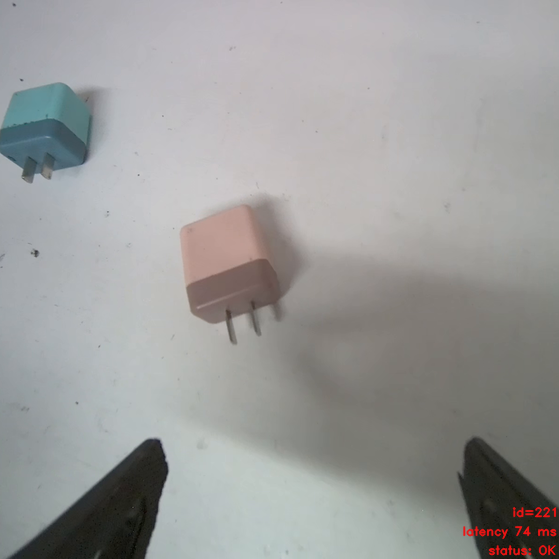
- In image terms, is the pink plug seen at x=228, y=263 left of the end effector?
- yes
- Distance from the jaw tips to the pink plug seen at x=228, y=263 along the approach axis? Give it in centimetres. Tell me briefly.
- Looks like 7.2 cm.
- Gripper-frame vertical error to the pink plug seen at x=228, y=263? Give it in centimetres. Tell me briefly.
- Just 2.5 cm up.
